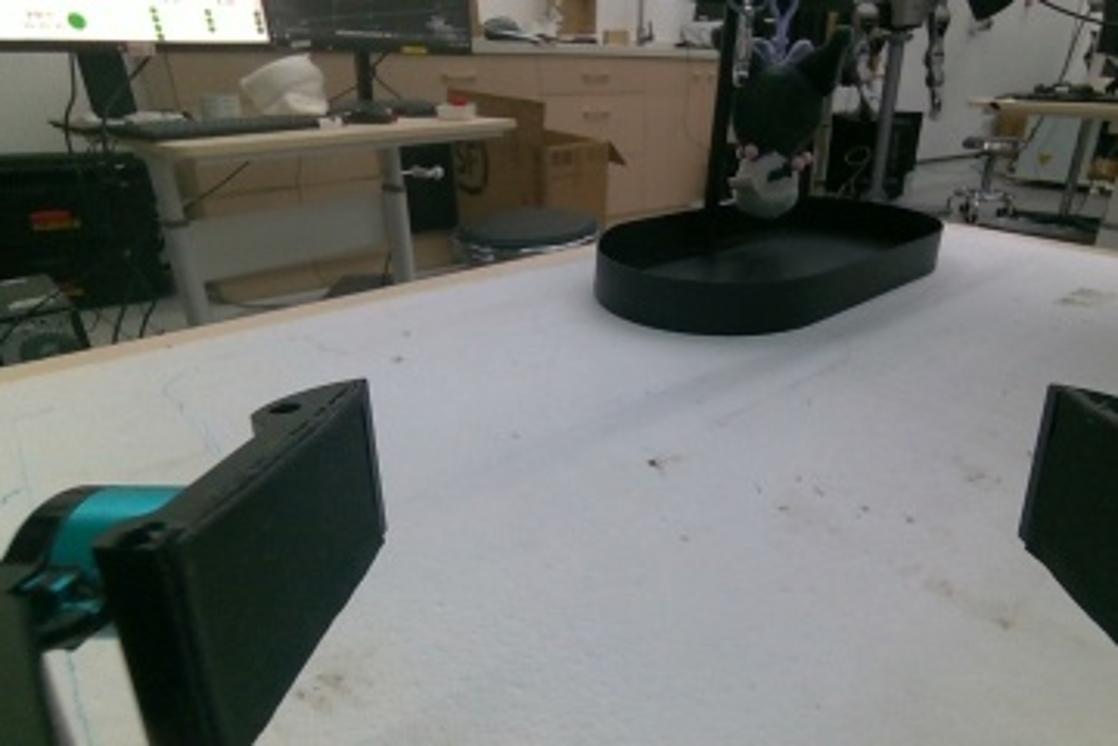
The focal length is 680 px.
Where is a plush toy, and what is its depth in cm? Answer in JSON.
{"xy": [790, 82], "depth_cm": 45.9}
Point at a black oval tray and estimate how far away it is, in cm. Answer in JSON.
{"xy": [756, 256], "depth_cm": 51.6}
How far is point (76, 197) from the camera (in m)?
1.951
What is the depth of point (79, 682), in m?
0.161
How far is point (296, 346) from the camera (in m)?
0.351
